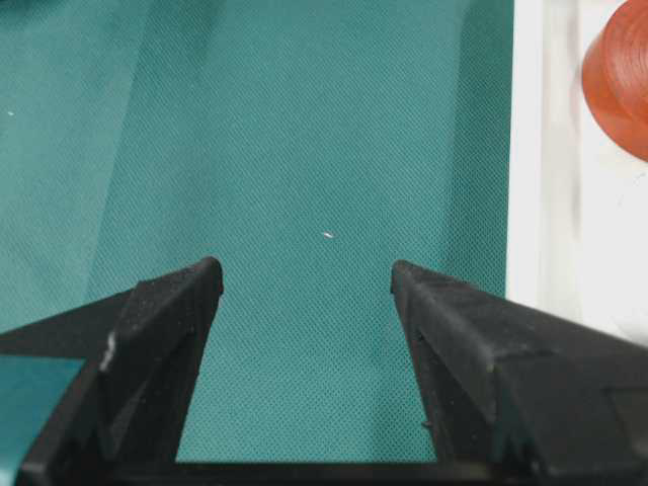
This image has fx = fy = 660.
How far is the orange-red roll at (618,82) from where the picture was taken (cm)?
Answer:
25.1 cm.
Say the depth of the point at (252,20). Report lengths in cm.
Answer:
27.6 cm.
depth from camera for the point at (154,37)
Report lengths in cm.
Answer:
27.0 cm.
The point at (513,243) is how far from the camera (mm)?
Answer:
210 mm.
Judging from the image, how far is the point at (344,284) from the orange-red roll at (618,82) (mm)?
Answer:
130 mm.
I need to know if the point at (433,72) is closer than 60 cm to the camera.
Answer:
Yes.
